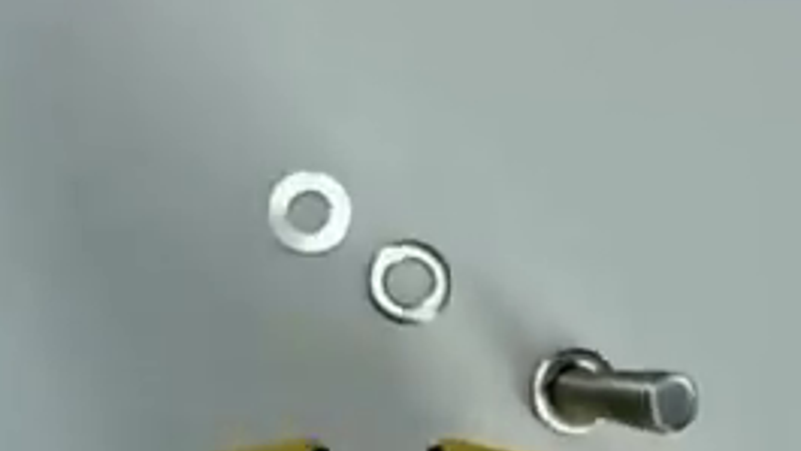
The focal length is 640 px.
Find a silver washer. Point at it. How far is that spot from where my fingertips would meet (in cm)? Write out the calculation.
Where the fingertips would meet: at (404, 425), depth ≈ 12.8 cm
Silver washer: at (309, 183), depth ≈ 15.4 cm
Ahead = object depth − fingertip depth = 15.4 − 12.8 = 2.6 cm
Right of the fingertips ≈ -2.1 cm
Down from the fingertips ≈ -5.1 cm
Distance = √(ahead² + right² + down²) = √(2.6² + (-2.1)² + (-5.1)²) = 6.1 cm
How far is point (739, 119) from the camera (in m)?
0.156
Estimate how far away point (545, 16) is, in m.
0.166
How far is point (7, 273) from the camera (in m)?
0.149
